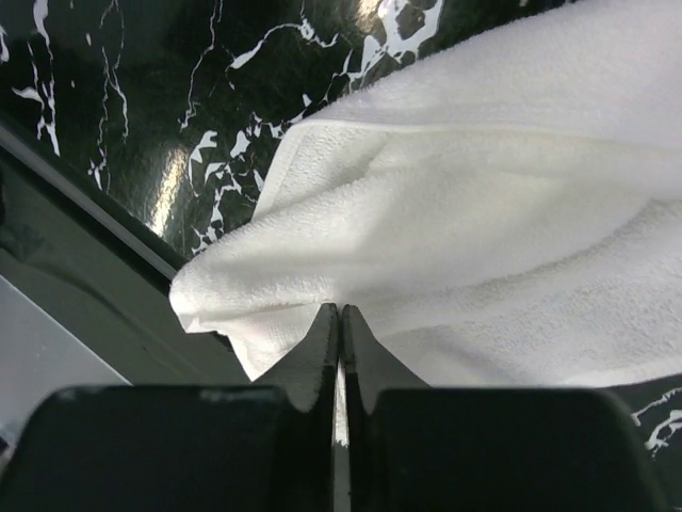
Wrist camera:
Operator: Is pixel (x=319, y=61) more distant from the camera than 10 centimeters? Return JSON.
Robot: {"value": true}
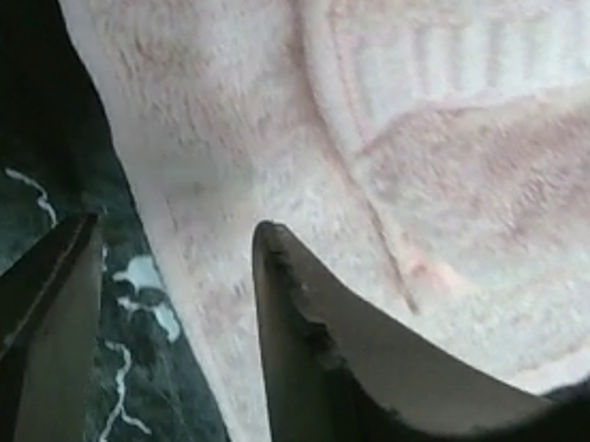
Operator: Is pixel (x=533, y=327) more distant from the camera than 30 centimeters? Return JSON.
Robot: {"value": false}
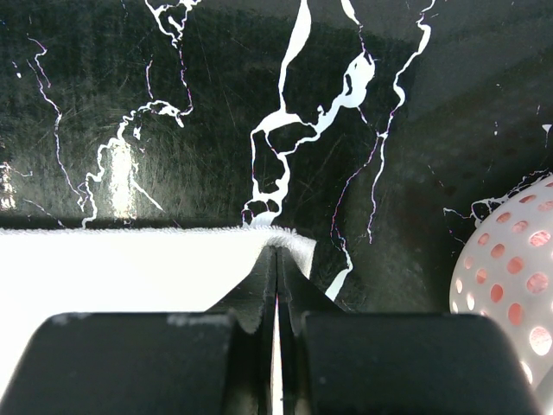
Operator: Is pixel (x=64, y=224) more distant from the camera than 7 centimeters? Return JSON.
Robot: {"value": true}
